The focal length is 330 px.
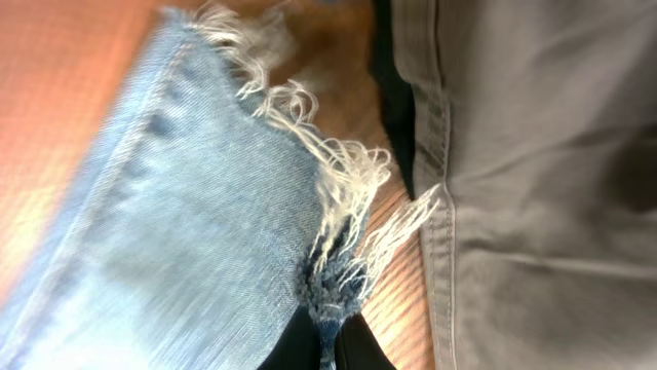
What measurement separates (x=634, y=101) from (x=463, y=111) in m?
0.047

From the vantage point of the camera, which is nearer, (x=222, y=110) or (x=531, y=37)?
(x=531, y=37)

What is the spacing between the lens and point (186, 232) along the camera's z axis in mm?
137

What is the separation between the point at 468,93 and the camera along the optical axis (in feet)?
0.244

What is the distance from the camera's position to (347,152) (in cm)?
12.6

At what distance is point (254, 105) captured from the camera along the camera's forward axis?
0.118 meters

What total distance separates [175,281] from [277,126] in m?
0.084

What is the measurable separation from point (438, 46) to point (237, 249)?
0.109 m

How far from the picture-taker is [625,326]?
0.100m

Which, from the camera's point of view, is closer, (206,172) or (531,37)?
(531,37)

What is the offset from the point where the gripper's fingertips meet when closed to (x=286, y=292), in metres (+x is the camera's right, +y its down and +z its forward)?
(-0.017, 0.013, 0.054)

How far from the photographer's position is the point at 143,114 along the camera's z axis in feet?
0.387

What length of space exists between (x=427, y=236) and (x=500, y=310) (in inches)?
1.52

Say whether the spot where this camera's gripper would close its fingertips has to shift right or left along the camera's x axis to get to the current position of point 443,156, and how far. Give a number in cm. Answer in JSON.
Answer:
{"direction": "right", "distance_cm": 3.4}

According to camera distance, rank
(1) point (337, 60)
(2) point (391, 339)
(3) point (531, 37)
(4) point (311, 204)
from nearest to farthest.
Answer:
(3) point (531, 37) → (1) point (337, 60) → (4) point (311, 204) → (2) point (391, 339)

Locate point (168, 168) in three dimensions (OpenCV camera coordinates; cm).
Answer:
(-5.9, -0.6, 12.6)

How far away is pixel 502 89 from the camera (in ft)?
0.242

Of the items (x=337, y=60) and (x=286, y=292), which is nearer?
(x=337, y=60)

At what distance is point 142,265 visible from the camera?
14.3 centimetres

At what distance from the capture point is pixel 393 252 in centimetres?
14.5

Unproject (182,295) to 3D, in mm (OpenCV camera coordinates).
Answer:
(-65, 50, 149)

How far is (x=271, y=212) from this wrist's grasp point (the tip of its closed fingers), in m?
0.051

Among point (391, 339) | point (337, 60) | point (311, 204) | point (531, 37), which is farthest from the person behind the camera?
point (391, 339)

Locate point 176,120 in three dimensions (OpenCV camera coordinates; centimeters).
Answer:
(-5.4, -2.3, 11.9)

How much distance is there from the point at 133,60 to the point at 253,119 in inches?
1.72

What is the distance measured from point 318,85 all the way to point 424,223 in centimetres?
6.8

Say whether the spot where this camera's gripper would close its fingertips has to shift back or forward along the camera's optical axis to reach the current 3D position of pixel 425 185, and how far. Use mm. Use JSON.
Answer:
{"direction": "forward", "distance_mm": 26}
